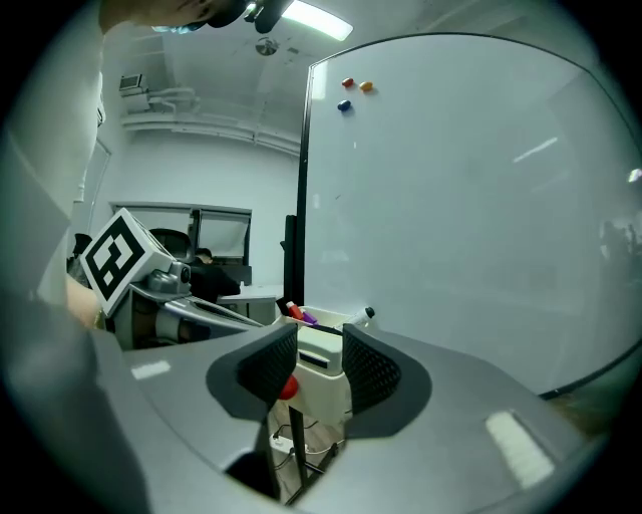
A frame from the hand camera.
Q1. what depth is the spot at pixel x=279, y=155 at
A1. 84.4 inches

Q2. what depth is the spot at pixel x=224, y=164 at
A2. 71.1 inches

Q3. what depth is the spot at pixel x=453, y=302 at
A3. 5.7 inches

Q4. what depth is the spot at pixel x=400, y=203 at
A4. 7.4 inches

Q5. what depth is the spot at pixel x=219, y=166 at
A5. 70.1 inches

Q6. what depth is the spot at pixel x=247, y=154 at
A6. 76.1 inches

